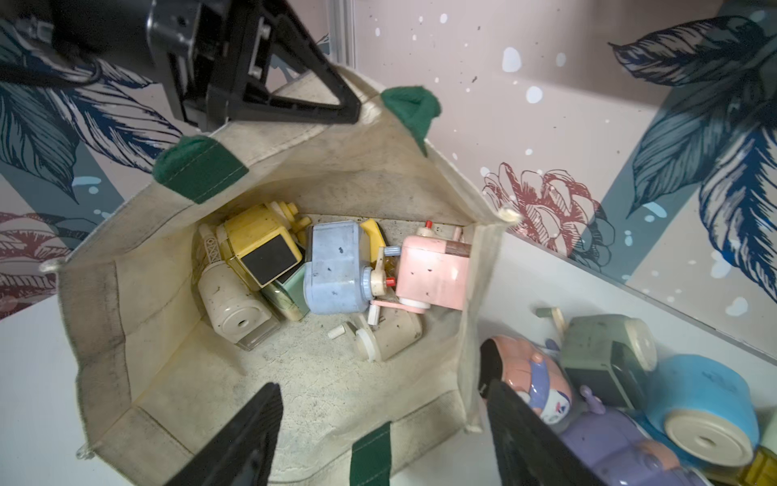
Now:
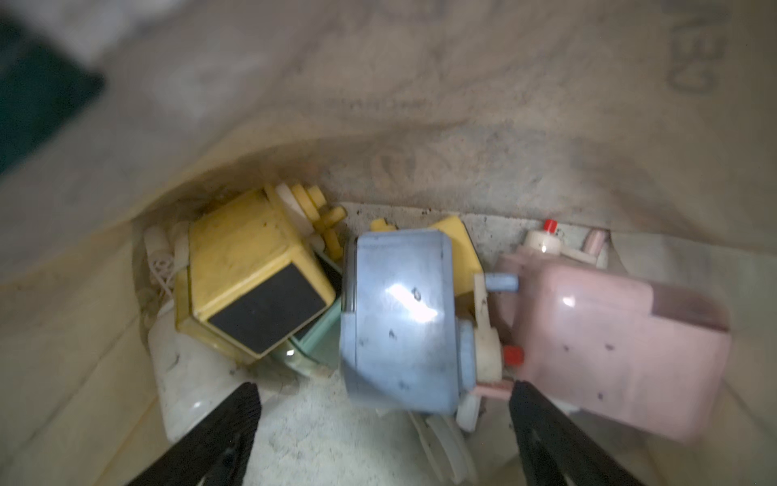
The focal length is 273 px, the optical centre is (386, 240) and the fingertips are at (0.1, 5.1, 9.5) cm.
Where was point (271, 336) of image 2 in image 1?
[269, 275]
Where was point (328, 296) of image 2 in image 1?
[298, 256]
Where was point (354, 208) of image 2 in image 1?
[316, 218]
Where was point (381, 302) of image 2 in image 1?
[324, 255]
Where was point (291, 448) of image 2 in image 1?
[276, 358]
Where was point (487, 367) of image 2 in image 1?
[376, 285]
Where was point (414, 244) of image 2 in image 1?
[340, 227]
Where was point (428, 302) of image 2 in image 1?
[346, 253]
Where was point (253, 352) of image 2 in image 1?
[259, 283]
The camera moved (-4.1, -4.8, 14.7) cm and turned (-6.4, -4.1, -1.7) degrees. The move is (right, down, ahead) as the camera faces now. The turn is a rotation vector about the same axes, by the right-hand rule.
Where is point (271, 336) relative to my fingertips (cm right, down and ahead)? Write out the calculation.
Same point in image 1: (269, 275)
Lens distortion: small
Without the rotation = (269, 275) rotated by (6.4, 4.1, 1.7) degrees = (292, 241)
Parallax in y = 241 - 336 = -95 px
Pixels from centre = 241 - 240 = 1 px
Depth = (focal length * move down - pixels from centre * move ahead) / parallax = (273 * (-4.8) - 1 * 14.7) / (-95) = (-1310.4 - 14.7) / (-95) = -1325.1 / (-95) = 13.9 cm
Right of the camera ≈ -5.8 cm
Down from the camera ≈ 4.6 cm
Offset = (right, down, depth) - fingertips = (-5.8, 4.6, 13.9) - (0.1, 5.1, 9.5) = (-5.9, -0.5, 4.4) cm
Would the fingertips close on that exact spot? no
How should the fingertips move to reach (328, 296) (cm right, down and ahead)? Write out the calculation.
Same point in image 1: (298, 256)
Lens distortion: small
Without the rotation = (298, 256) rotated by (6.4, 4.1, 1.7) degrees = (319, 223)
Parallax in y = 223 - 296 = -73 px
Pixels from centre = 223 - 240 = -17 px
Depth = (focal length * move down - pixels from centre * move ahead) / parallax = (273 * (-4.8) - (-17) * 14.7) / (-73) = (-1310.4 - (-249.9)) / (-73) = -1060.5 / (-73) = 14.5 cm
Right of the camera ≈ -3.1 cm
Down from the camera ≈ 2.8 cm
Offset = (right, down, depth) - fingertips = (-3.1, 2.8, 14.5) - (0.1, 5.1, 9.5) = (-3.2, -2.3, 5.0) cm
Would the fingertips close on that exact spot? no
